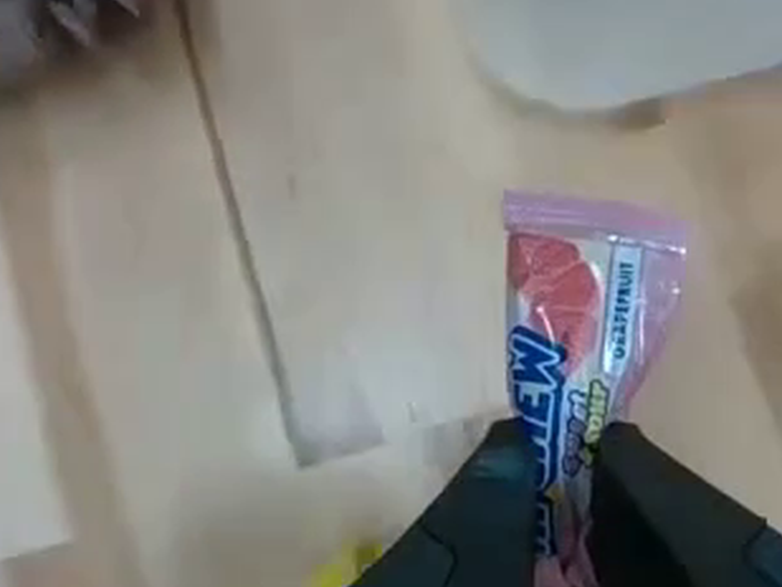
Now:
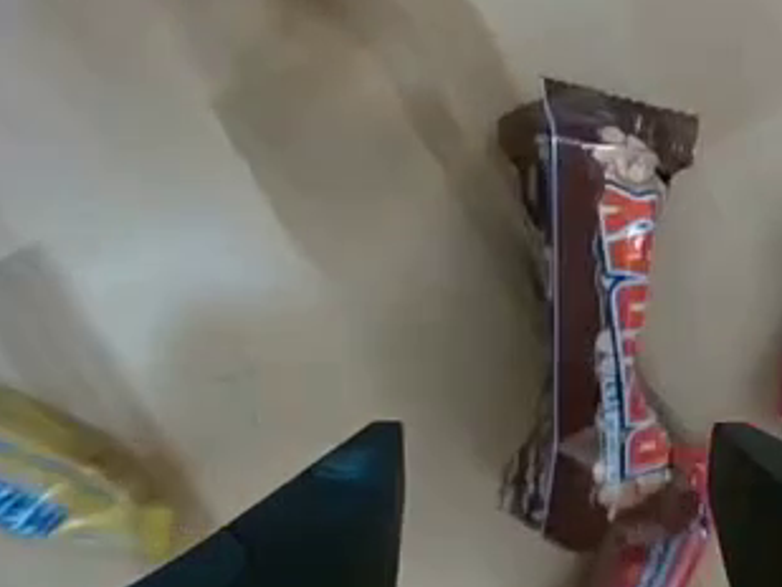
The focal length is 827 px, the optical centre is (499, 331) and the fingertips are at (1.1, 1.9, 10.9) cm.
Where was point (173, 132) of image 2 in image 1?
[687, 324]
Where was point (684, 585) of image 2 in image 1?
out of view
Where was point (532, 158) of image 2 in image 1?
out of view
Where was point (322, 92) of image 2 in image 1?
out of view
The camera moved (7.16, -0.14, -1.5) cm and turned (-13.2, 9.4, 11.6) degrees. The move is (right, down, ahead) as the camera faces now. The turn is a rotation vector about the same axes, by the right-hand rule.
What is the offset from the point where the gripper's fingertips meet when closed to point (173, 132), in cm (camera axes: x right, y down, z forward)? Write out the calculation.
Match in image 1: (687, 324)
Lens distortion: small
With the camera's turn undone = (687, 324) rotated by (13.2, -9.4, -11.6) degrees = (528, 108)
Disparity in x = 528 - 173 = 355 px
Pixels from centre = 528 - 499 = 29 px
Depth = (focal length * move right - pixels from centre * move ahead) / disparity = (827 * 7.16 - 29 * (-1.5)) / 355 = (5921.32 - (-43.5)) / 355 = 5964.82 / 355 = 16.8 cm
Right of the camera = (x - centre x) * depth / focal length = (173 - 499) * 16.8 / 827 = -6.6 cm
Down from the camera = (y - centre y) * depth / focal length = (132 - 331) * 16.8 / 827 = -4.0 cm
From the fingertips = (right, down, depth) - fingertips = (-6.6, -4.0, 16.8) - (1.1, 1.9, 10.9) = (-7.7, -5.9, 5.9) cm
Between the fingers? no
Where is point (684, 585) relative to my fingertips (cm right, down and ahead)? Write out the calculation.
Match in image 1: out of view, so can't triangulate
Depth by eye ~ 18.5 cm
Right of the camera = (x - centre x) * depth / focal length = (684 - 499) * 18.5 / 827 = 4.1 cm
Down from the camera = (y - centre y) * depth / focal length = (585 - 331) * 18.5 / 827 = 5.7 cm
From the fingertips = (right, down, depth) - fingertips = (4.1, 5.7, 18.5) - (1.1, 1.9, 10.9) = (3.0, 3.8, 7.6) cm
Between the fingers? no
